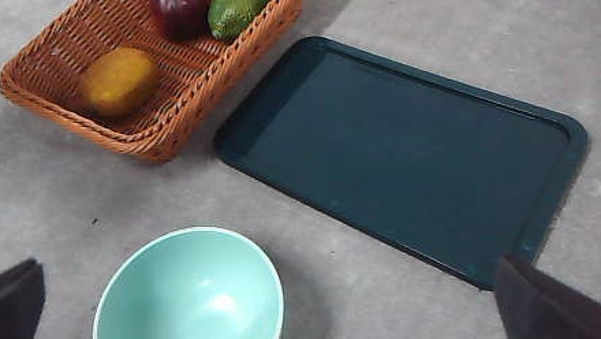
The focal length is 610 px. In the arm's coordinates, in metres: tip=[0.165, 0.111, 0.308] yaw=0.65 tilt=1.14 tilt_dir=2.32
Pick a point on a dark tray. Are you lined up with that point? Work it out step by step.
Dark tray: at (454, 171)
Spot straight below the gripper: below the image
Gap right in the image ≈ 0.086 m
Gap up in the image ≈ 0.239 m
Image right, in the arm's axes = (cos(yaw), sin(yaw)) = (cos(0.65), sin(0.65)) = (0.796, 0.605)
Image up, in the arm's axes = (-sin(yaw), cos(yaw)) = (-0.605, 0.796)
Move = gap right * image right + gap up * image up = 0.086 * (0.796, 0.605) + 0.239 * (-0.605, 0.796) = (-0.076, 0.242) m
New position = tip + move = (0.165, 0.111) + (-0.076, 0.242) = (0.089, 0.353) m
Distance to move = sqrt((-0.076)^2 + 0.242^2) = 0.254 m
Lined up (within 0.02 m)? 0.254 >= 0.02, so no
